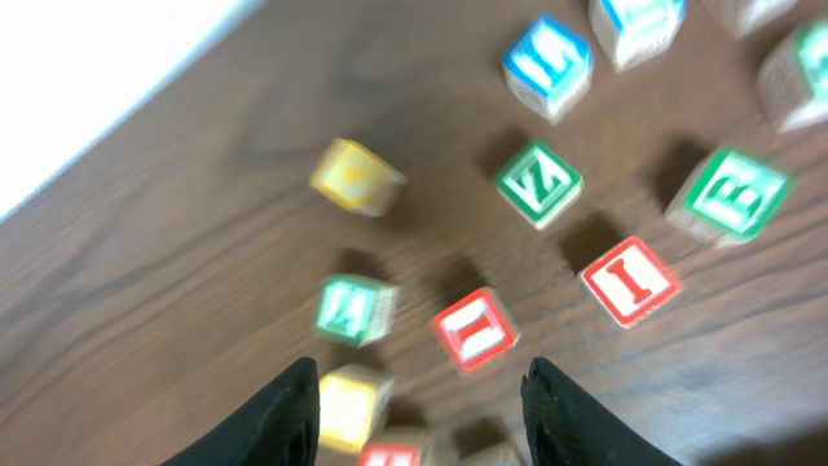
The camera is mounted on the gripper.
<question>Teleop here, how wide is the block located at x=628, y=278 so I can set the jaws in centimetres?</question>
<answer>3.1 centimeters.</answer>
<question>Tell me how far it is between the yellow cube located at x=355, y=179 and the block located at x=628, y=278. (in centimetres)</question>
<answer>14.1 centimeters.</answer>
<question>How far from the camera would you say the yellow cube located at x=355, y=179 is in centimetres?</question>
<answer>22.6 centimeters.</answer>
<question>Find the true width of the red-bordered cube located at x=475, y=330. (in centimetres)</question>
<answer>3.3 centimeters.</answer>
